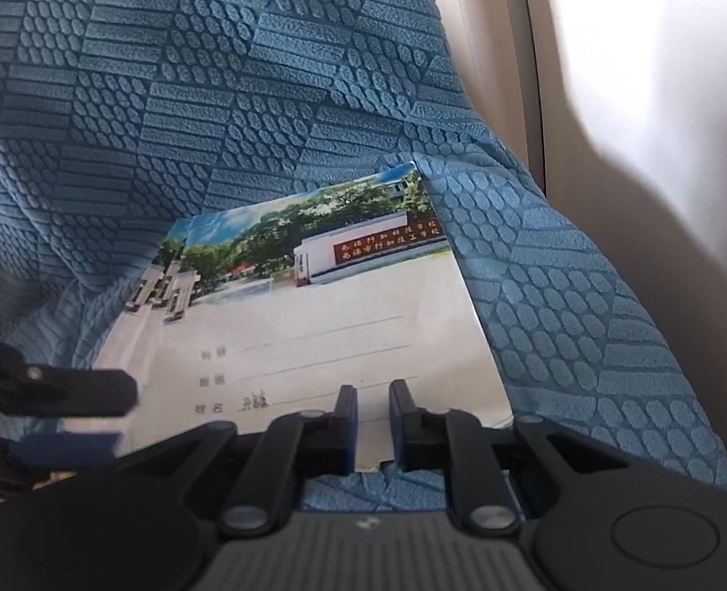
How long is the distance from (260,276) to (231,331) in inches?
1.66

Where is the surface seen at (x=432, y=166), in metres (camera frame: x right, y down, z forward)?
(0.049, -0.093, 0.290)

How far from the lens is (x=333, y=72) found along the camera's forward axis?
26.1 centimetres

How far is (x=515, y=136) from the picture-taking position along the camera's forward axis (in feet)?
1.27

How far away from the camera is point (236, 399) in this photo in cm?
19.4

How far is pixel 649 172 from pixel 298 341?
24.8 cm

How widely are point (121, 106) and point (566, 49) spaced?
0.33 metres

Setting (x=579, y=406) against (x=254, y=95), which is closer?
(x=579, y=406)

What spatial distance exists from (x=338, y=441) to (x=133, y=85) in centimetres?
28.3

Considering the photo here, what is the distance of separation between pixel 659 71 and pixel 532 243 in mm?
133

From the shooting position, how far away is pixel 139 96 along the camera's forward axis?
0.810ft

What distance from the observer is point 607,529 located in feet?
0.15

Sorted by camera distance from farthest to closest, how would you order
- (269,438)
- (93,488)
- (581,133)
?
(581,133)
(269,438)
(93,488)

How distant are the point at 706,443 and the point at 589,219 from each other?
248mm

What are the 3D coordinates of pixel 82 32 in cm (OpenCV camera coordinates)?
(-19.7, -18.4, 20.1)

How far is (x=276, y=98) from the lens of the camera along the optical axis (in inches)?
10.73

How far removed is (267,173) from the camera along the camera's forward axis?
12.24 inches

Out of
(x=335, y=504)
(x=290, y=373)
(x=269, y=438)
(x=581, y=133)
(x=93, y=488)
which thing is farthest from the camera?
(x=581, y=133)

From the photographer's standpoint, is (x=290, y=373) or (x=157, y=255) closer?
(x=290, y=373)

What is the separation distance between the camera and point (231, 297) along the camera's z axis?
0.26 m

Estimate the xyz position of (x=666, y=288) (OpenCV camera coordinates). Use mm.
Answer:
(215, -6, 243)

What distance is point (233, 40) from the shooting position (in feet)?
0.79

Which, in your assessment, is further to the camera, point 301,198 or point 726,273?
point 301,198
